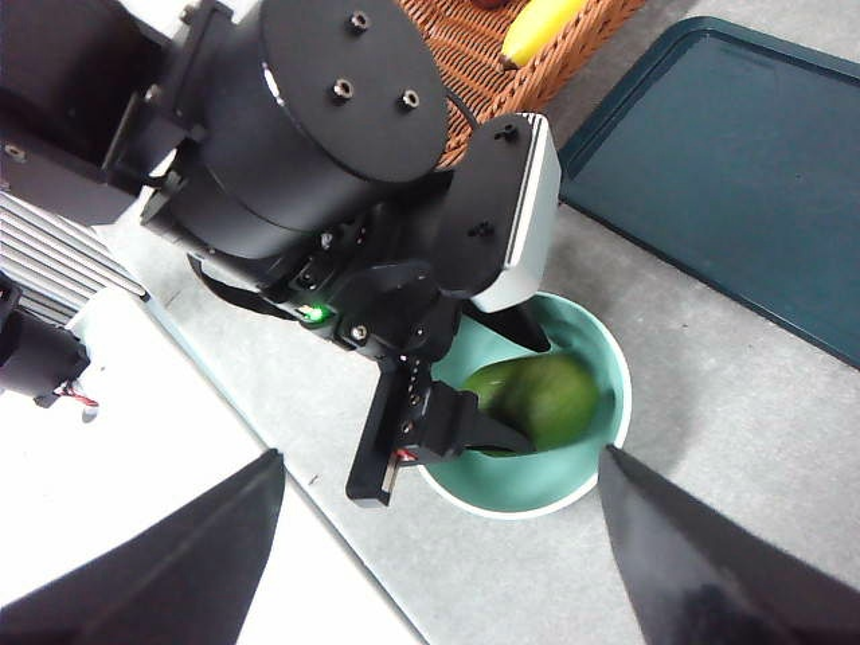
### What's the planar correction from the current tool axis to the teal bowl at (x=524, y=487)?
right by 4.4 cm, down by 12.9 cm

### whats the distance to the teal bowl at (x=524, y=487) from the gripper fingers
21.6 cm

